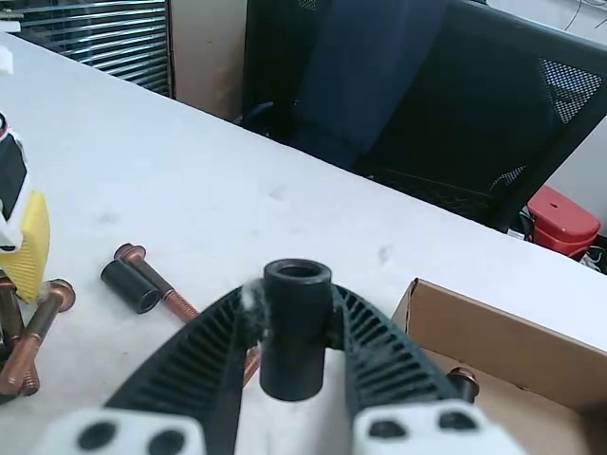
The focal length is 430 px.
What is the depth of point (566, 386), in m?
0.273
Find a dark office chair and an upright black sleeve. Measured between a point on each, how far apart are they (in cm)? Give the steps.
Dark office chair: pixel (427, 105), depth ≈ 56.2 cm
Upright black sleeve: pixel (296, 327), depth ≈ 11.6 cm
Difference in the image plane ≈ 24.3 cm
Depth difference = 56.2 − 11.6 = 44.6 cm
Total distance = √(difference in the image plane² + depth difference²) = √(24.3² + 44.6²) = 50.8 cm
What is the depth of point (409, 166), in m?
0.662
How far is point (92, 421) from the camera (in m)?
0.074
